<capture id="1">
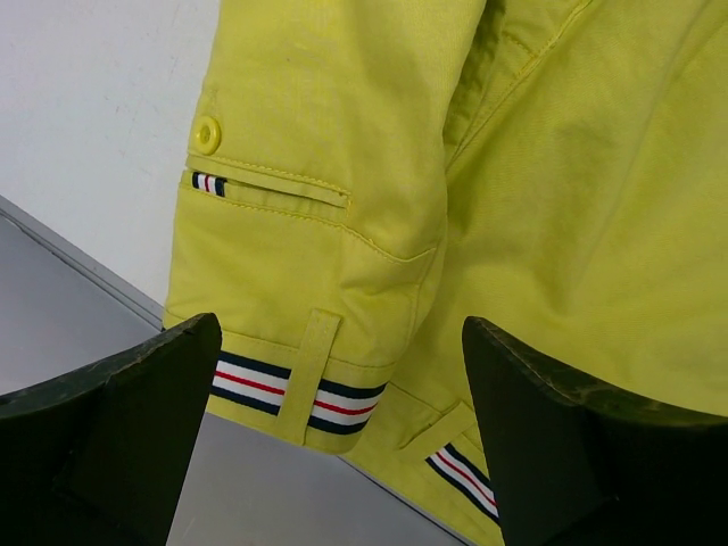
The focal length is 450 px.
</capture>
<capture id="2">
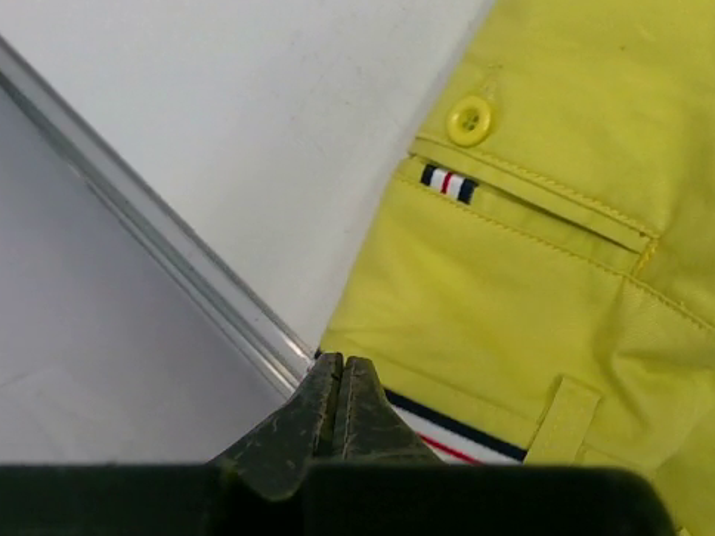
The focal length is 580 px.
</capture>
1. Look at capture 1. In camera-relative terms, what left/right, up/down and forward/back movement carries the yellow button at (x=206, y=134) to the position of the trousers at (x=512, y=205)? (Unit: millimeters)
right 123, down 32, back 13
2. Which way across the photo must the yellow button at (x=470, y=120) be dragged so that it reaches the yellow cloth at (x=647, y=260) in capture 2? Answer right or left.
right
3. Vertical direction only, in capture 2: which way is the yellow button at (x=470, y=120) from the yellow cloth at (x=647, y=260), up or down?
up
